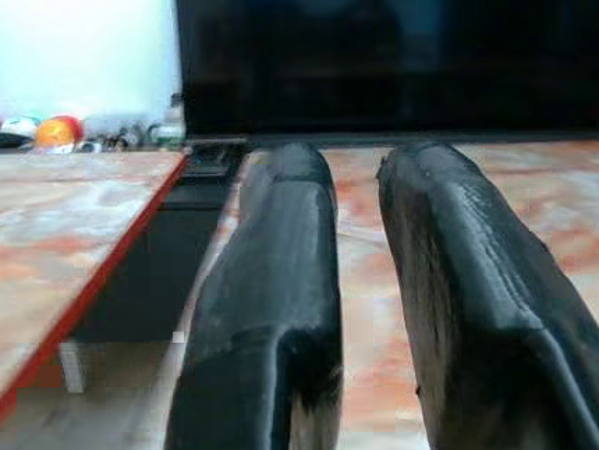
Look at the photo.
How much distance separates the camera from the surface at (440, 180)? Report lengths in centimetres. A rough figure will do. 8 centimetres
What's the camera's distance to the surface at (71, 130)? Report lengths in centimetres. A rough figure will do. 145 centimetres
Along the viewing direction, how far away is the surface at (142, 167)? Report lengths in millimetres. 851 millimetres
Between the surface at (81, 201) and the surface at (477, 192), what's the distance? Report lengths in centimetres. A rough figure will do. 70 centimetres
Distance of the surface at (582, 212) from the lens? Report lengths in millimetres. 622 millimetres
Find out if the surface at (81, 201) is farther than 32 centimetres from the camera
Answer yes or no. yes
